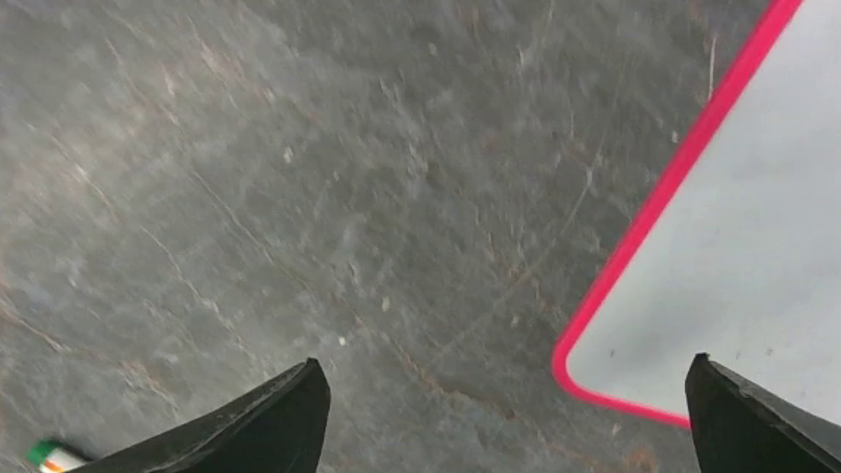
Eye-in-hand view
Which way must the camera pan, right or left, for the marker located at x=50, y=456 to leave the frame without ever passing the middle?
Right.

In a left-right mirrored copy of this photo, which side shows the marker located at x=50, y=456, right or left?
Right.

